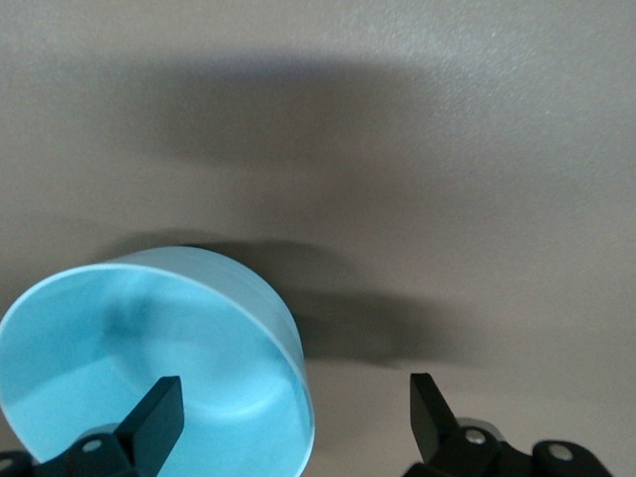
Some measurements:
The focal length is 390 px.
Q: For this image, is the surface at (553, 376) less than 40 cm away from the camera?
A: yes
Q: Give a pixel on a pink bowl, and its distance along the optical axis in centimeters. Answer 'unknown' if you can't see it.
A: unknown
Q: Is the surface at (350, 154) further away from the camera than the blue bowl @ (150, 363)? Answer 'unknown' if you can't see it.
A: no
